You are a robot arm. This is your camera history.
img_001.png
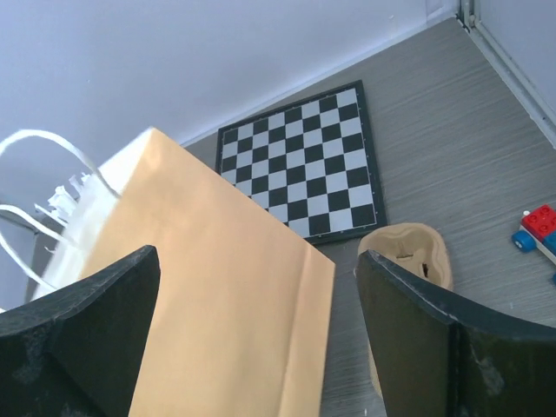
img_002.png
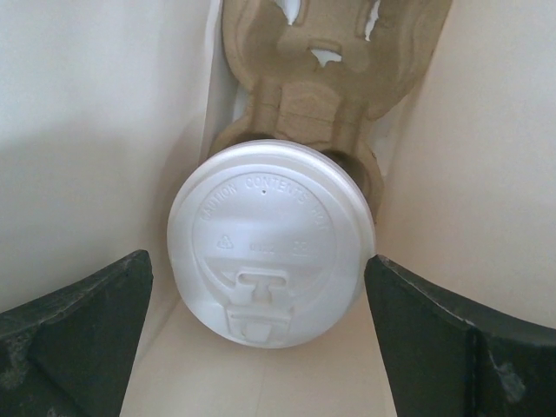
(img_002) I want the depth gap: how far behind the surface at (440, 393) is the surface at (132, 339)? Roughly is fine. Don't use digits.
four centimetres

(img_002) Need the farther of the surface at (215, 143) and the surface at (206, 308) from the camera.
the surface at (215, 143)

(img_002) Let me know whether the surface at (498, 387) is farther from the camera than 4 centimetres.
yes

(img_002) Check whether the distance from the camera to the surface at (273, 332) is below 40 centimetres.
yes

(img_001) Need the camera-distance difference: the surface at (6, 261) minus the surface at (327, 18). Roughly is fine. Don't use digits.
twenty-three centimetres

